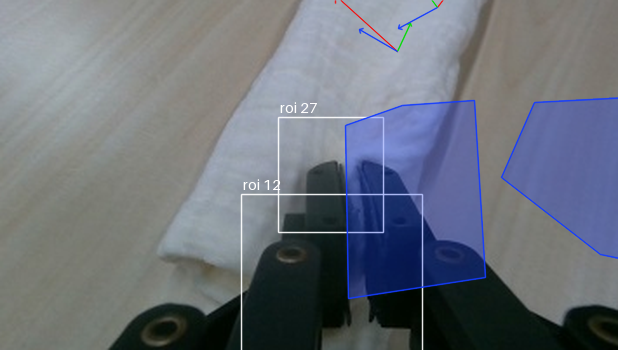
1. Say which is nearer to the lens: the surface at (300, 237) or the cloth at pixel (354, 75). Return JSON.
{"answer": "surface at (300, 237)"}
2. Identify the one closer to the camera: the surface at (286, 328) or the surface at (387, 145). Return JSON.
{"answer": "surface at (286, 328)"}
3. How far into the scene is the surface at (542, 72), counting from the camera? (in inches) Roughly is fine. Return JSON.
{"answer_in": 6}
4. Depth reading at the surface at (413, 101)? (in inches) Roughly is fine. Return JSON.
{"answer_in": 5}
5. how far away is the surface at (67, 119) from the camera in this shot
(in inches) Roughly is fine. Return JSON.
{"answer_in": 5}
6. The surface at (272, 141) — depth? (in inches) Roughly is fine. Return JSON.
{"answer_in": 4}
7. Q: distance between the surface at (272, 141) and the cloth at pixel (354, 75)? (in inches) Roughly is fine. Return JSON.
{"answer_in": 2}
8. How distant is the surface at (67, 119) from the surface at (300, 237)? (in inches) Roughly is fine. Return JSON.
{"answer_in": 4}
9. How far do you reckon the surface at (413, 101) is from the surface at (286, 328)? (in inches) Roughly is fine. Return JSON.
{"answer_in": 3}
